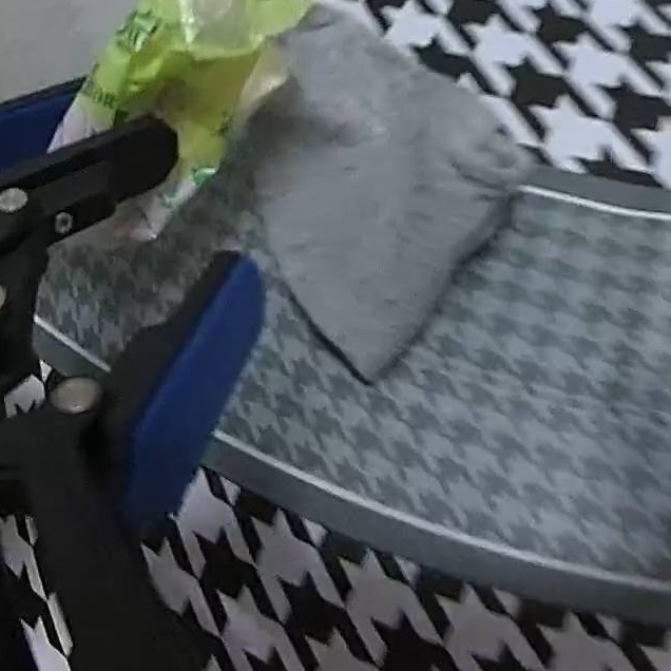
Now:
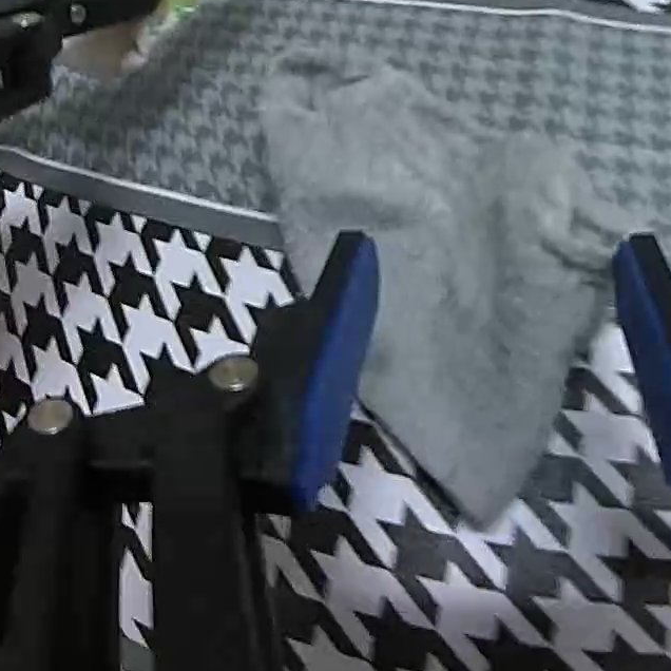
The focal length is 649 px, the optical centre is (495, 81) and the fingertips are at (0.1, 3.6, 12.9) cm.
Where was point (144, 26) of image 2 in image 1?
[152, 199]
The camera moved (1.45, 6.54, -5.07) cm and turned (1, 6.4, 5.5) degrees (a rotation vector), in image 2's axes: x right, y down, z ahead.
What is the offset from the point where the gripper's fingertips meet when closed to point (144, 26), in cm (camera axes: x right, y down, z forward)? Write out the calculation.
Same point in image 1: (152, 199)
Lens distortion: too large to triangulate
Depth by eye ≈ 18.0 cm
Right of the camera ≈ -10.9 cm
Down from the camera ≈ -1.7 cm
From the fingertips = (right, down, depth) − fingertips = (-10.9, -1.7, 18.0) − (0.1, 3.6, 12.9) = (-11.0, -5.3, 5.1) cm
Would closing now pinch that exact spot? no
